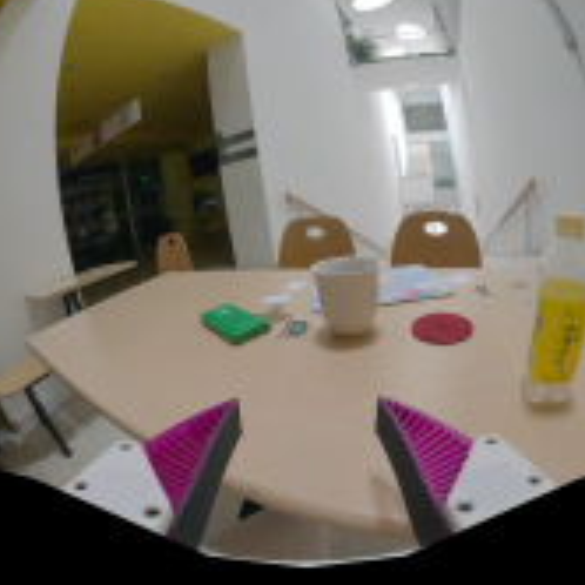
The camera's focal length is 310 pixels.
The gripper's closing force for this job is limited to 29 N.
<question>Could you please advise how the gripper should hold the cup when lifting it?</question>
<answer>Gently, keeping it upright</answer>
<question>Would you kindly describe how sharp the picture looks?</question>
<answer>The picture is rather soft and low in resolution, so fine details are blurry.</answer>
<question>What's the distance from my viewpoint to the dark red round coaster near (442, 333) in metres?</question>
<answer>0.36 m</answer>
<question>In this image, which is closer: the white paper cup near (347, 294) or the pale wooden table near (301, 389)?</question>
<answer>the pale wooden table</answer>
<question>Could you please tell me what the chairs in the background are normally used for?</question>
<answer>They are normally used for sitting on.</answer>
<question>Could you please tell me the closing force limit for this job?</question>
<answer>The closing force limit is 29 N.</answer>
